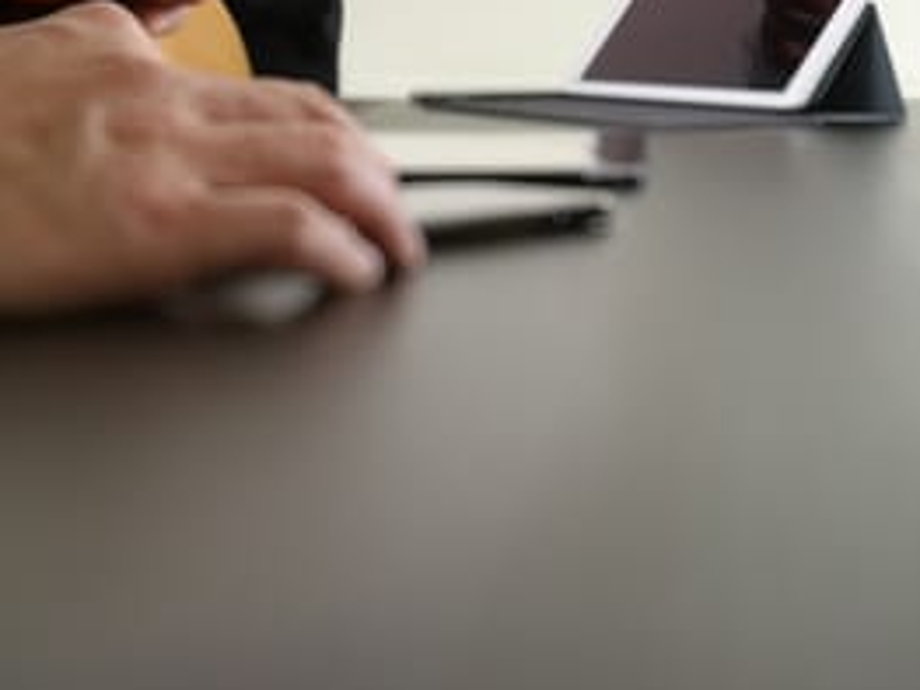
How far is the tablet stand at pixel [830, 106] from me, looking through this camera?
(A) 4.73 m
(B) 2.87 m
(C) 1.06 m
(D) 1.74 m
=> (D) 1.74 m
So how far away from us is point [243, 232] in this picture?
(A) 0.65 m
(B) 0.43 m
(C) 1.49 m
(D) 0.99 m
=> (D) 0.99 m
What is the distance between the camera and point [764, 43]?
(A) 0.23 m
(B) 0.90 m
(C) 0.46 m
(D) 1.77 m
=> (D) 1.77 m
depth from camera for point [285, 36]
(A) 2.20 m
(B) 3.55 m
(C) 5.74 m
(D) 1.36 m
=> (A) 2.20 m
